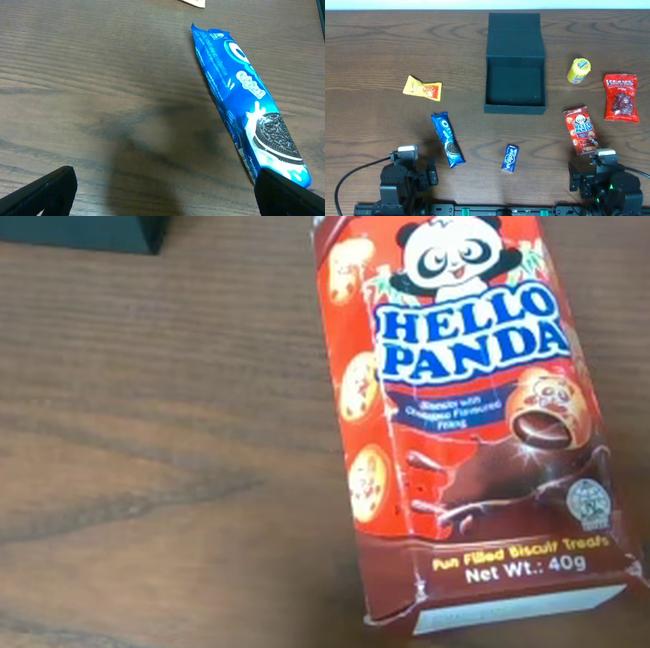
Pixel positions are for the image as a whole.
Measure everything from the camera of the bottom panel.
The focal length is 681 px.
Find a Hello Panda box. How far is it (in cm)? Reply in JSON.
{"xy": [475, 396], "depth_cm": 18.6}
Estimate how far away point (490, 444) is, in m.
0.181
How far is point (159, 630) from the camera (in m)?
0.208
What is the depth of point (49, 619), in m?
0.210
